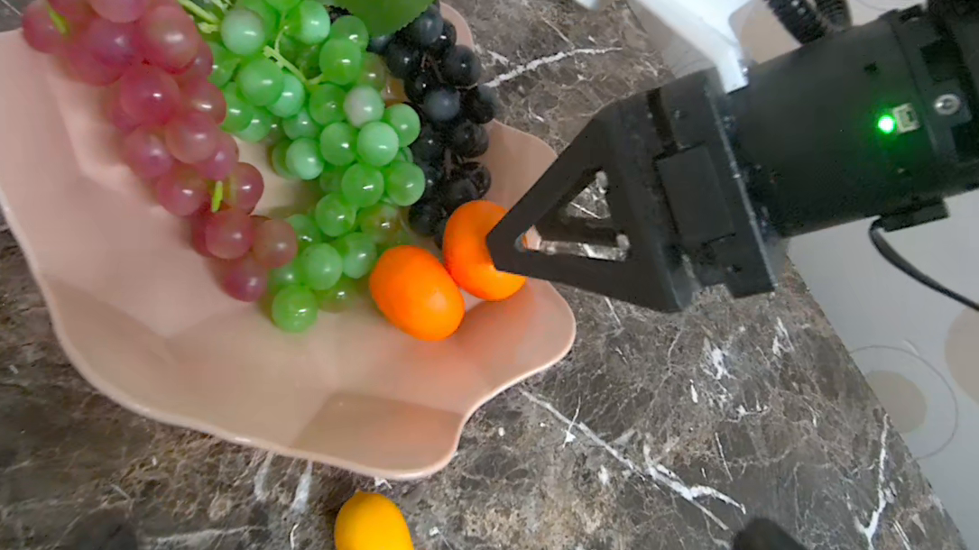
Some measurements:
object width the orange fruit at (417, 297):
0.044 m.
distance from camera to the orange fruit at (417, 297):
0.256 m.
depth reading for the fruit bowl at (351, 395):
0.235 m.
